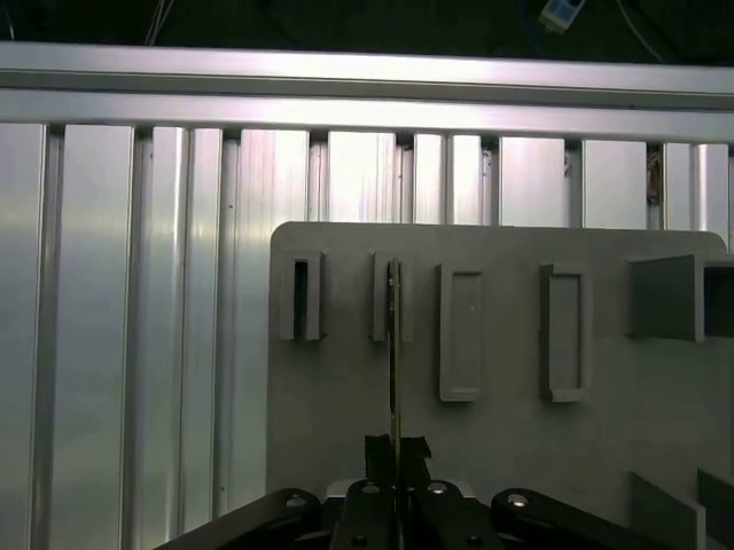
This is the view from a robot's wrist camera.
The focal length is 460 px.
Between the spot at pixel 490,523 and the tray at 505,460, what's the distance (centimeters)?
Roughly 11.2 cm in a straight line.
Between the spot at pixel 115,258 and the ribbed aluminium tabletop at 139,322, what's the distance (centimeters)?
Roughly 3.1 cm in a straight line.
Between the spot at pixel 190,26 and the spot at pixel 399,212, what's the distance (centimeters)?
Roughly 109.1 cm in a straight line.
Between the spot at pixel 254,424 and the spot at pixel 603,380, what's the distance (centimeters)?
Roughly 15.8 cm in a straight line.
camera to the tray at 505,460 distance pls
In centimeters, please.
Its depth is about 19.9 cm.
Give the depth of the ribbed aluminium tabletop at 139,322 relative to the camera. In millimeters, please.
205 mm or so.
